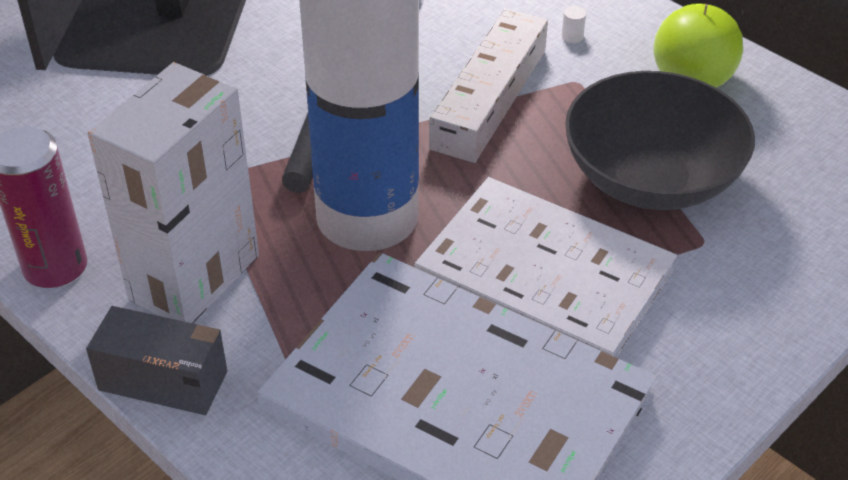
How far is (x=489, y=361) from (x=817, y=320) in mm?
271

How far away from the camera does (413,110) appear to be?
0.99m

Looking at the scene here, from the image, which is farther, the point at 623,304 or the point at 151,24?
the point at 151,24

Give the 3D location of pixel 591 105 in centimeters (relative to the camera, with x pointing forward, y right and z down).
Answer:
(113.7, 15.0, -12.0)

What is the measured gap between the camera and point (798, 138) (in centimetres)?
116.6

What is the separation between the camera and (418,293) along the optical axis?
3.292 feet

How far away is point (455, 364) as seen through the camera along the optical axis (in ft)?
3.13

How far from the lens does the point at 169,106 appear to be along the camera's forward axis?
0.92m

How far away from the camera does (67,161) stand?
1.14 meters

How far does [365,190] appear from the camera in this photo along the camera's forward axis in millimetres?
1012

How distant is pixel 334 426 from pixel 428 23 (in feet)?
1.70

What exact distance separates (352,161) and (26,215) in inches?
9.90

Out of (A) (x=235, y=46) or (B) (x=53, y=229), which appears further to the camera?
(A) (x=235, y=46)

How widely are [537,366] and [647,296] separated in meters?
0.12

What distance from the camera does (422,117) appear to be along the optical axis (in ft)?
3.89

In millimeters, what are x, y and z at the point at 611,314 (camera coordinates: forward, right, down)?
(992, 146, 58)

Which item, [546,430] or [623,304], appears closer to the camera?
[546,430]
